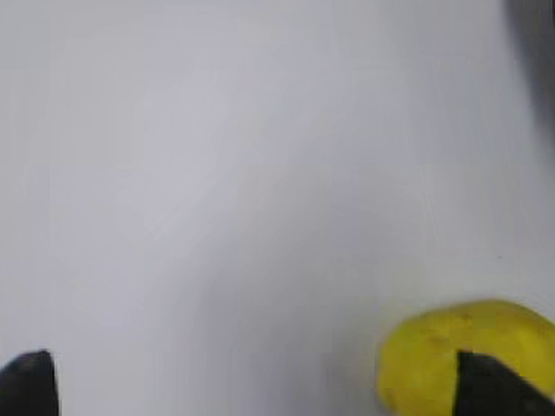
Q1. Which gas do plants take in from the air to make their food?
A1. Plants take in carbon dioxide for photosynthesis.

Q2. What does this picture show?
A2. A yellow, lemon-like object lies on a plain pale surface at the lower right, with two dark gripper tips at the bottom edge.

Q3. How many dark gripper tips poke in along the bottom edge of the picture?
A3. Two

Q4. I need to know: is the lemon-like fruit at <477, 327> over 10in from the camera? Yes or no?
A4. Yes

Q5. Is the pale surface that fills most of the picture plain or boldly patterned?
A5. It is plain, with only soft shading across it.

